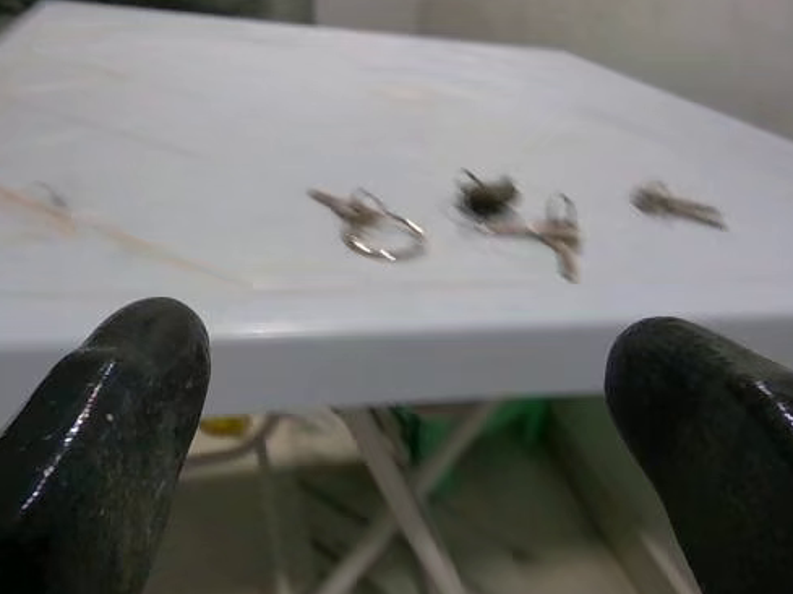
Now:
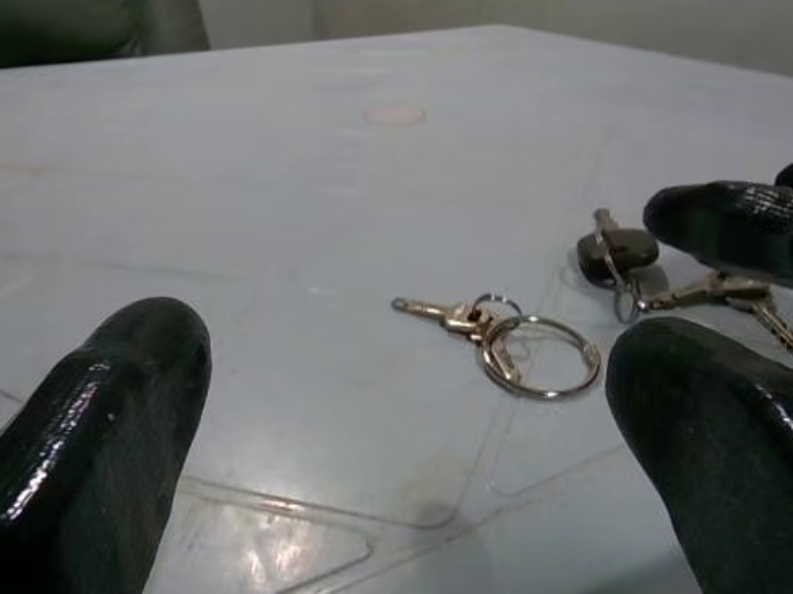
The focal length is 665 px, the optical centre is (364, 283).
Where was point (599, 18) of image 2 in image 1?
[650, 61]
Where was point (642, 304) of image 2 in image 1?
[483, 229]
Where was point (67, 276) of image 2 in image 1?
[106, 137]
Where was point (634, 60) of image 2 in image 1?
[655, 99]
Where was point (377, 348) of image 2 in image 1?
[283, 211]
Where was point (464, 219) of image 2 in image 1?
[401, 163]
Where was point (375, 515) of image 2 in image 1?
[224, 276]
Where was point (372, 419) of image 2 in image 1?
[254, 240]
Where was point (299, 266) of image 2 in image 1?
[263, 163]
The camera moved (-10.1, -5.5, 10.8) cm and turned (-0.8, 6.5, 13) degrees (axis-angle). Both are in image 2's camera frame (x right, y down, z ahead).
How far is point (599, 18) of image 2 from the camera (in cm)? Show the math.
Match in image 1: (650, 61)
Lens distortion: small
With the camera's turn undone = (650, 61) rotated by (0.8, -6.5, -13) degrees = (511, 10)
Shift in x = 511 − 599 = -88 px
Pixels from centre = 511 − 364 = 147 px
Depth = (focal length × move right − pixels from centre × move ahead) / shift = (665 × (-10.1) − 147 × 10.8) / (-88) = (-6716.5 − 1587.6) / (-88) = -8304.1 / (-88) = 94.4 cm
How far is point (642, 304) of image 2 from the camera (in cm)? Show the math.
Match in image 1: (483, 229)
Lens distortion: small
With the camera's turn undone = (483, 229) rotated by (0.8, -6.5, -13) degrees = (391, 204)
Shift in x = 391 − 642 = -251 px
Pixels from centre = 391 − 364 = 27 px
Depth = (focal length × move right − pixels from centre × move ahead) / shift = (665 × (-10.1) − 27 × 10.8) / (-251) = (-6716.5 − 291.6) / (-251) = -7008.1 / (-251) = 27.9 cm
